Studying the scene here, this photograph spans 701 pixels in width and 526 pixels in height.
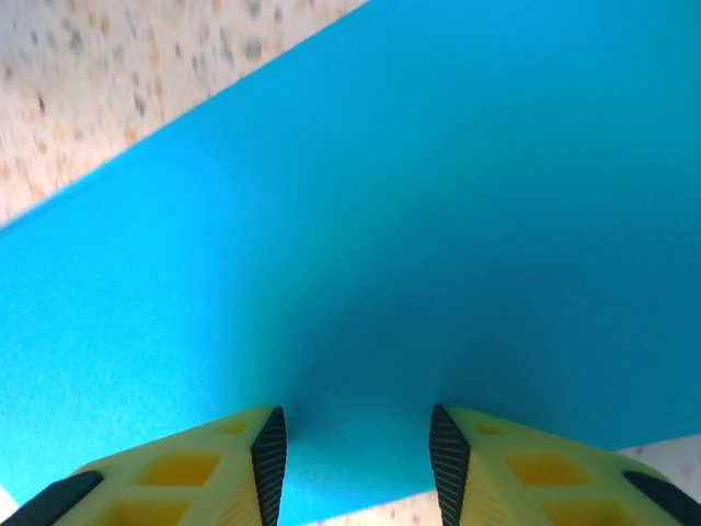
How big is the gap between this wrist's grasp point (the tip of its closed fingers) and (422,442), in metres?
0.015

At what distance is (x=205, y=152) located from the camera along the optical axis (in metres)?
0.086

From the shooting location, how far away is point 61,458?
114mm

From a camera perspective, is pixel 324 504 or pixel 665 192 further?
pixel 324 504

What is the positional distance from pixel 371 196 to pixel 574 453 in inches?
2.19

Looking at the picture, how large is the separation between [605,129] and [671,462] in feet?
0.227

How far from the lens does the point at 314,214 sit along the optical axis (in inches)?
3.38

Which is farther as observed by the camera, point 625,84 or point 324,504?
point 324,504

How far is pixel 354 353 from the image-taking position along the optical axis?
0.303ft

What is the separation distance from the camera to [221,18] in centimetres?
7.9

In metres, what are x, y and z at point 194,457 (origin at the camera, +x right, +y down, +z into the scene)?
(-0.026, 0.031, 0.070)

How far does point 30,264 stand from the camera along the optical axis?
0.099 metres

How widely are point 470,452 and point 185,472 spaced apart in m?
0.047

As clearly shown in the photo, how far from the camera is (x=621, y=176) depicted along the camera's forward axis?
0.075 meters

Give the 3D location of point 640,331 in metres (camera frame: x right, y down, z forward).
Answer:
(0.055, 0.012, 0.082)

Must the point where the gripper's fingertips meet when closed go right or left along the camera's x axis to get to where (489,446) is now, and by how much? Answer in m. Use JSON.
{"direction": "right", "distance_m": 0.021}

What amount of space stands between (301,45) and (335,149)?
0.064 feet

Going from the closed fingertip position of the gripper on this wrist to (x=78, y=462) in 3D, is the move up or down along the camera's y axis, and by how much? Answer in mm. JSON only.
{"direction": "down", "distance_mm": 17}

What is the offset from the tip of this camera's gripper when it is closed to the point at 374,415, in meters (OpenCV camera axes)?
(0.004, -0.002, 0.002)

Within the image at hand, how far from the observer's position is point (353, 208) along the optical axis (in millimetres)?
84

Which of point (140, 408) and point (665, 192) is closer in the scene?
point (665, 192)

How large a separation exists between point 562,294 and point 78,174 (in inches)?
4.07

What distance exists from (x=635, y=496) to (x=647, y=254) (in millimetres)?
43

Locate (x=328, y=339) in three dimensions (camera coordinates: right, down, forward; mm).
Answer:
(-5, 15, 92)

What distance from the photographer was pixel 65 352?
10.5 centimetres
